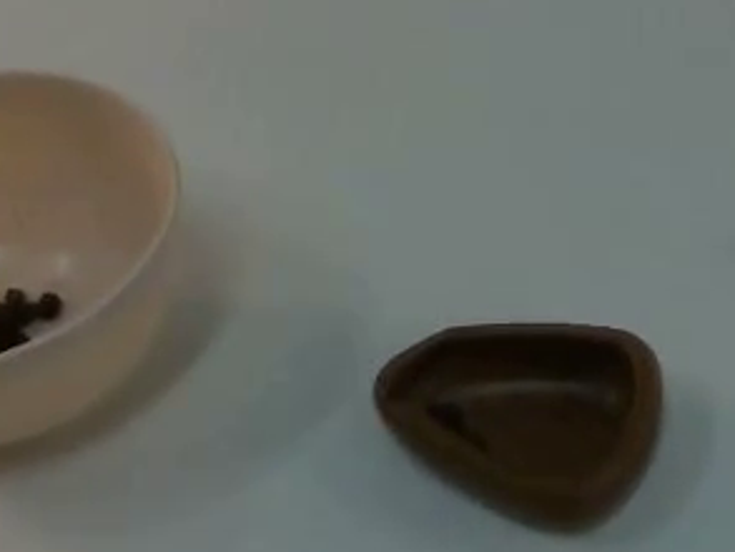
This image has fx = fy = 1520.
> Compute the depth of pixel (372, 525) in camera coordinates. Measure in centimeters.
about 48.3 cm
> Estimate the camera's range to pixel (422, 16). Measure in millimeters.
about 683 mm
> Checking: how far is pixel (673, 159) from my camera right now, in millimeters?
about 593 mm
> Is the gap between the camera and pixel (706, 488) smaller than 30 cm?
no
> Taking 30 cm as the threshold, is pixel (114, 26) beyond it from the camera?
yes
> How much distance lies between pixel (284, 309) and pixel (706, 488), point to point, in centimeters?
about 17.1 cm
